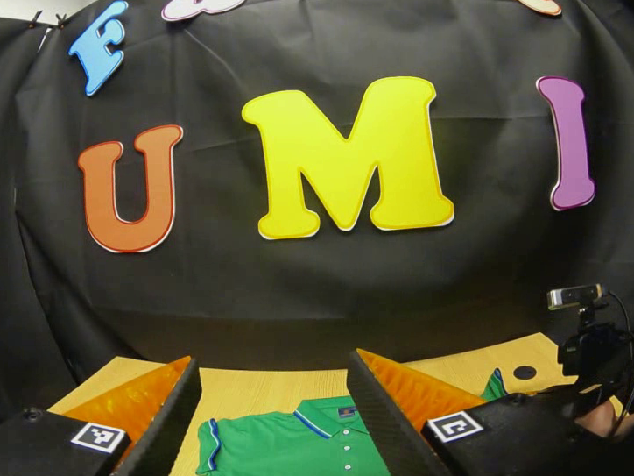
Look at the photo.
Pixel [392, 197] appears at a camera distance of 17.2 in.
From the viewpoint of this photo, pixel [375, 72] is 15.5 in away.
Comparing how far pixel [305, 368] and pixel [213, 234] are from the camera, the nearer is pixel [213, 234].
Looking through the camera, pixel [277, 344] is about 20.0 in away.
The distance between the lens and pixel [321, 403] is 16.8 in.
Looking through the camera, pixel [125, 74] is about 14.9 in away.
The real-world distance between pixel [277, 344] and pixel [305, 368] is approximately 3.7 in.
